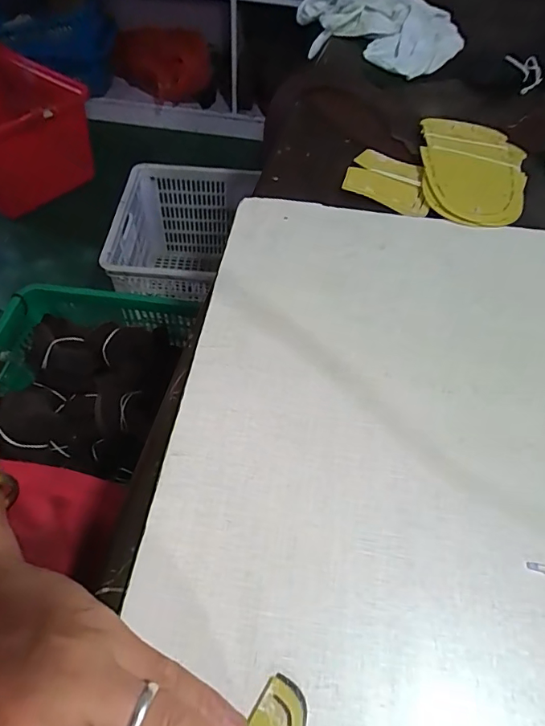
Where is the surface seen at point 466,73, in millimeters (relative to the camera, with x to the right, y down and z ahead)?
(287, -429, 668)

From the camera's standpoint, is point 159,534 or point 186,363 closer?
point 159,534

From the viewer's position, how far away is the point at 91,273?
57.74 inches

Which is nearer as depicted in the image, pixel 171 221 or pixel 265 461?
pixel 265 461

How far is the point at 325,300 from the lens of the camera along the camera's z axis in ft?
1.115

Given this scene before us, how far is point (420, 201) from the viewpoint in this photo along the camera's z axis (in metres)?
0.423

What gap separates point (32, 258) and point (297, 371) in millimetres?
1482

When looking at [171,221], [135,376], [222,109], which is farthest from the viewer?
[222,109]

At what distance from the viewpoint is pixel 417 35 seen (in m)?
0.667

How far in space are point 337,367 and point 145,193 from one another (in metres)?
1.204

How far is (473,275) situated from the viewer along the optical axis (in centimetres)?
36.1

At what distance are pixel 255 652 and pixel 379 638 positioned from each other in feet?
0.190

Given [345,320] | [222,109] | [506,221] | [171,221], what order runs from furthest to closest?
1. [222,109]
2. [171,221]
3. [506,221]
4. [345,320]

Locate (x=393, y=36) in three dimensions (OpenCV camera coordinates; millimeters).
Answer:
(182, -491, 678)

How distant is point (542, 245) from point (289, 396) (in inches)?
10.99

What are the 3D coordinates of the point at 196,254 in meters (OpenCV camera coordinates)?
(-0.248, -0.353, 1.473)

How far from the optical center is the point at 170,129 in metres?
2.116

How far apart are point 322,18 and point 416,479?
2.707ft

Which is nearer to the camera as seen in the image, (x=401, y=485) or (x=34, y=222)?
(x=401, y=485)

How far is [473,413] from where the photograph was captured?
0.287 m

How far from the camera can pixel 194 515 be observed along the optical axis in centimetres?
23.6

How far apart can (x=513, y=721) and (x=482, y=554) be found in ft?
0.224

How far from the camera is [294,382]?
0.953 ft
